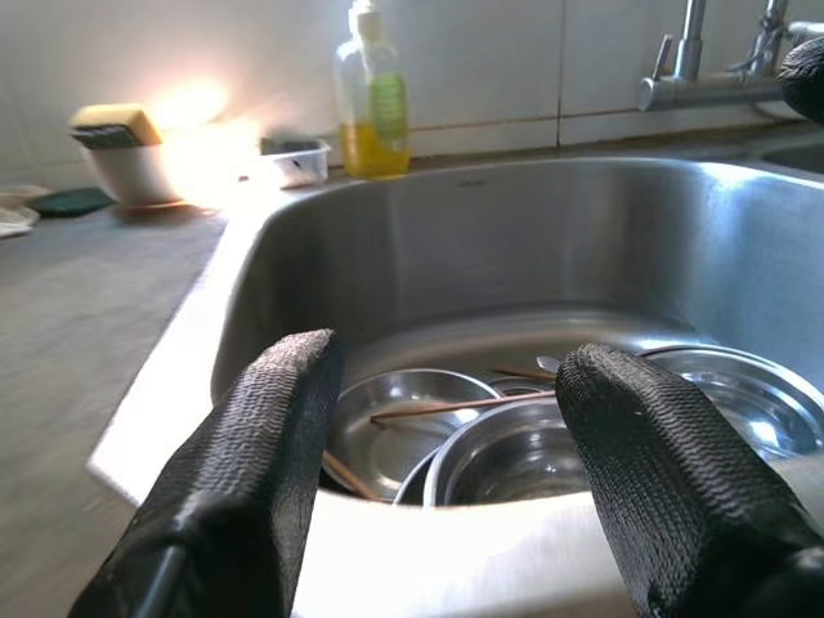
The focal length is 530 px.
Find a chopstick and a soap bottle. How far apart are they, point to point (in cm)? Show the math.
Chopstick: pixel (439, 408), depth: about 47.5 cm
Soap bottle: pixel (370, 83), depth: about 50.2 cm
Difference in the image plane: about 31.3 cm
Depth difference = 50.2 - 47.5 = 2.7 cm
Straight-line distance = sqrt(difference in the image plane^2 + depth difference^2) = sqrt(31.3^2 + 2.7^2) = 31.4 cm
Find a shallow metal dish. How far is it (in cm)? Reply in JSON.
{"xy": [381, 453], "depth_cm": 45.7}
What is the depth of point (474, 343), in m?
0.587
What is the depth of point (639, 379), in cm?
8.0
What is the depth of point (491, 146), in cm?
61.2
